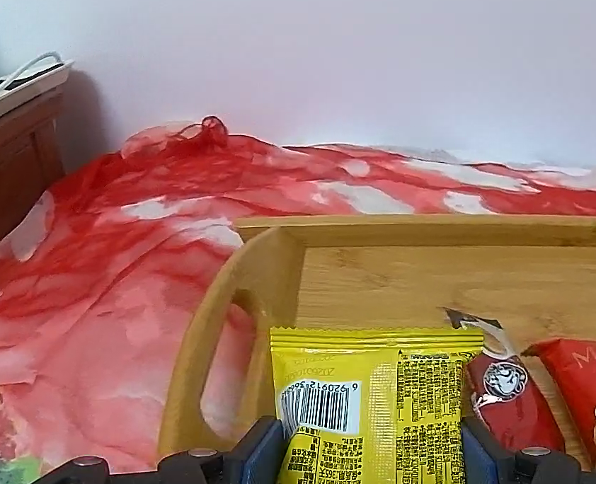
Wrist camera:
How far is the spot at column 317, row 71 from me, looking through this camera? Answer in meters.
0.550 meters

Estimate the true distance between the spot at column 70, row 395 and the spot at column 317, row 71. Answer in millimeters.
424 millimeters

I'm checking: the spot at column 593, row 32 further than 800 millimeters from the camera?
no

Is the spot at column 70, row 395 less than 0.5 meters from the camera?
yes

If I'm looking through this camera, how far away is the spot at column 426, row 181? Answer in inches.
17.6 inches

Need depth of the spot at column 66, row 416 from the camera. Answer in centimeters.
22.6 centimeters

